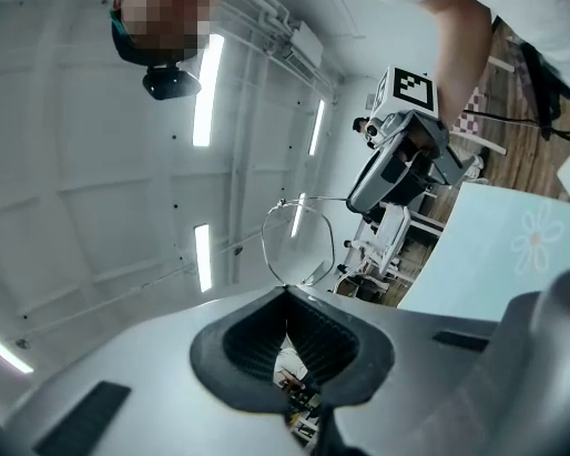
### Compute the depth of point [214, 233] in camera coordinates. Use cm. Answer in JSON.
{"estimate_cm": 330.9}

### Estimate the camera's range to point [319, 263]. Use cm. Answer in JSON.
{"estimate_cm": 525.3}

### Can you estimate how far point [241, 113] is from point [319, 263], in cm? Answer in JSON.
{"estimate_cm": 458.4}

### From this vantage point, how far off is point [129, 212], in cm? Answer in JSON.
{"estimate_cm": 187.1}

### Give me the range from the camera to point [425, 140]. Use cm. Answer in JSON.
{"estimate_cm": 13.7}

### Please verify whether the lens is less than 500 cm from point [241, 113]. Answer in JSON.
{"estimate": true}

